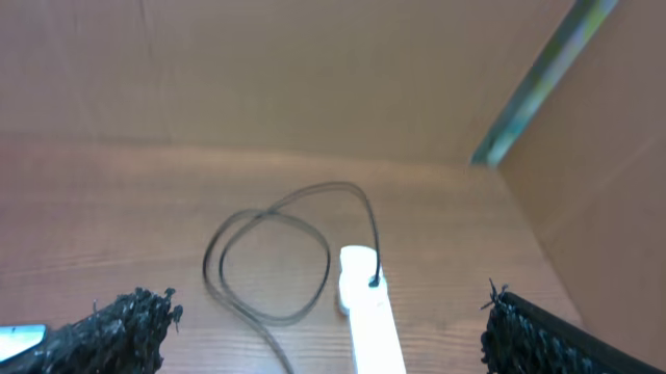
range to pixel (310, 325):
488mm.
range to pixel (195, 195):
610mm.
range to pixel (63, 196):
568mm.
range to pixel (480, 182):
746mm.
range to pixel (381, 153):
748mm.
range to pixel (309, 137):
700mm.
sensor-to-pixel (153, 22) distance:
514mm.
